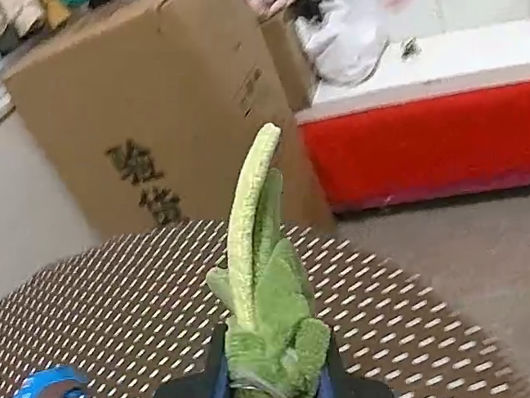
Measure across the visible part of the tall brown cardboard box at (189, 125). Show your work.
Real size ≈ 52.4 cm
Endpoints: (61, 175), (283, 90)
Size in pixels = √((283 − 61)² + (175 − 90)²) = 238 px
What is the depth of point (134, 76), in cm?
83.7
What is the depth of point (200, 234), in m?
0.423
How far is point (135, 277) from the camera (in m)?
0.409
